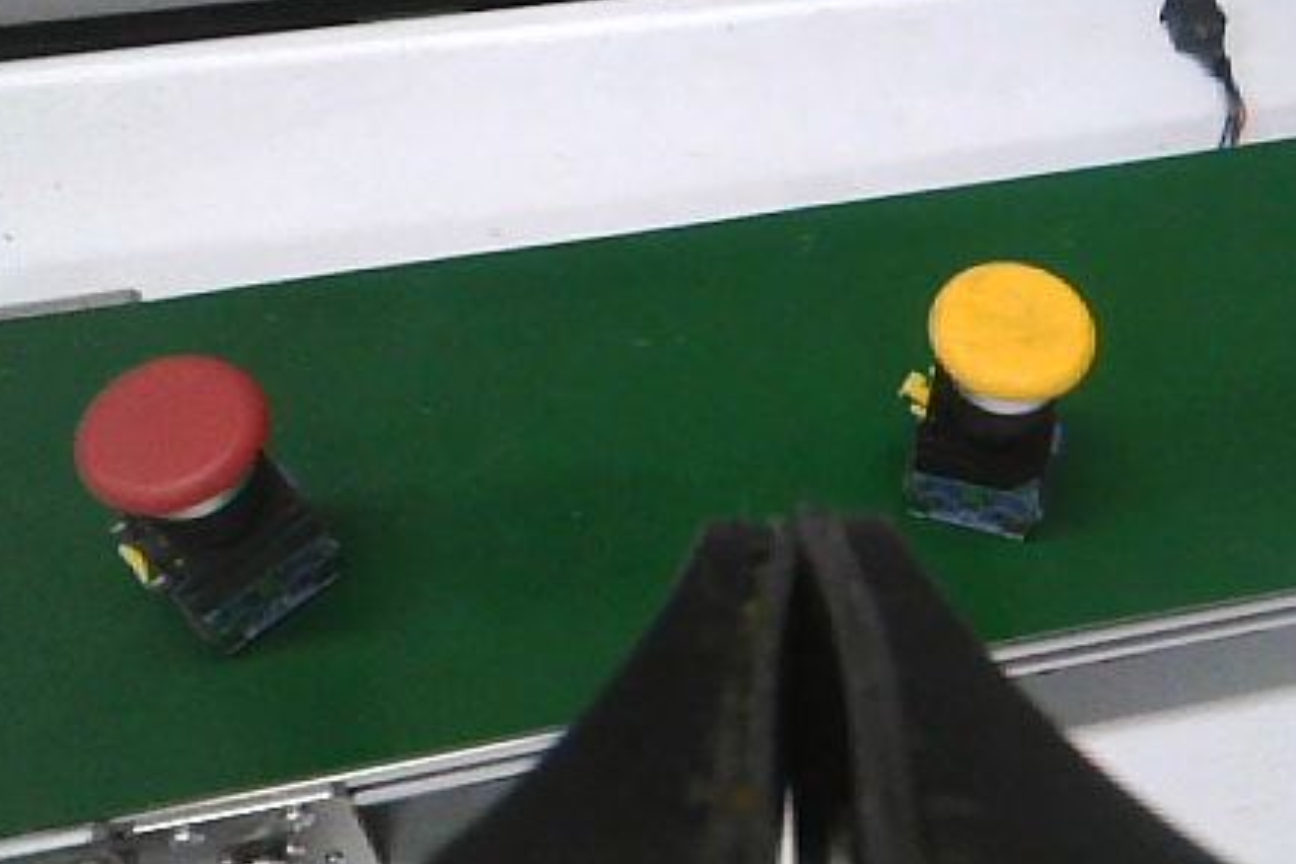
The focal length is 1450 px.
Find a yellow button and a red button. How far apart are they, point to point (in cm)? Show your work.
Yellow button: pixel (1016, 338), depth ~ 33.0 cm
Red button: pixel (170, 436), depth ~ 31.0 cm
Difference across the image ~ 18.4 cm
Depth difference = 33.0 - 31.0 = 2.0 cm
Distance = sqrt(difference across the image**2 + depth difference**2) = sqrt(18.4**2 + 2.0**2) = 18.5 cm
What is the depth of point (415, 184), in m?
0.532
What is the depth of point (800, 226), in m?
0.438
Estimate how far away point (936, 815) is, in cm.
7.2
